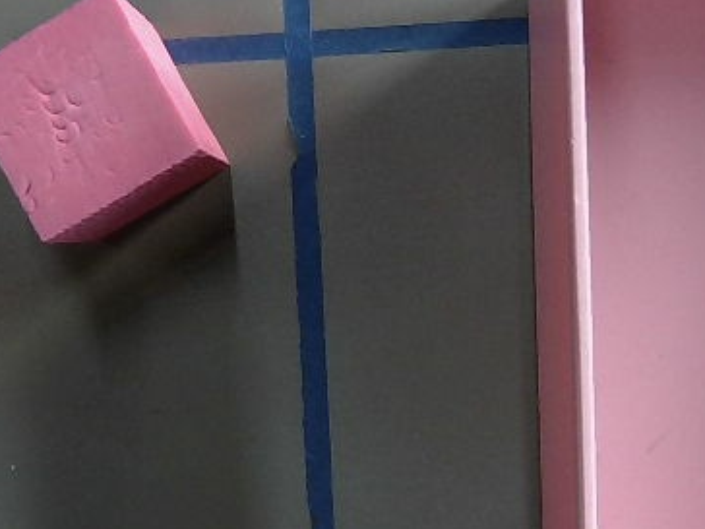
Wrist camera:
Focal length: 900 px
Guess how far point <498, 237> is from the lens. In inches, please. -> 13.4 in.
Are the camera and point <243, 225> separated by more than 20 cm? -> Yes.
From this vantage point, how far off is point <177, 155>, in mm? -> 285 mm.
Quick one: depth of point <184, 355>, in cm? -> 34.5 cm.
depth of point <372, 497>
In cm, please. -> 34.6 cm.
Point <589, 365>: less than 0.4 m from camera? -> Yes.
